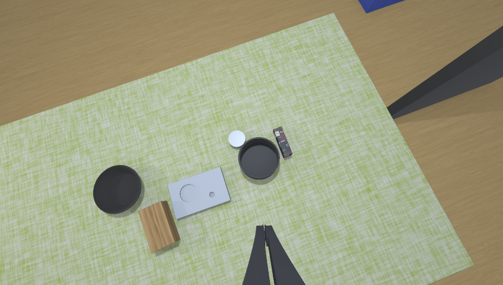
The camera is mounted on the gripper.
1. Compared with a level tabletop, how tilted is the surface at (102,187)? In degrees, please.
54
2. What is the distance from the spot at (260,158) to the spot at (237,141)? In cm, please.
6
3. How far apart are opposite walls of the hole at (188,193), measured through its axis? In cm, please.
4
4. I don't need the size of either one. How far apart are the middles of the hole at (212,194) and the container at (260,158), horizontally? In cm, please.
12
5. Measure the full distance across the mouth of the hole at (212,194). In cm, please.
1
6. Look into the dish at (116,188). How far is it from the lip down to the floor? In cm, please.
2
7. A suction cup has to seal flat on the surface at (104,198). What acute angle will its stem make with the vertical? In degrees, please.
53
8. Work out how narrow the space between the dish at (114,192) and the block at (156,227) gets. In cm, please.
2
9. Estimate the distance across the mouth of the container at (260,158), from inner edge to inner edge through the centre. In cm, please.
8
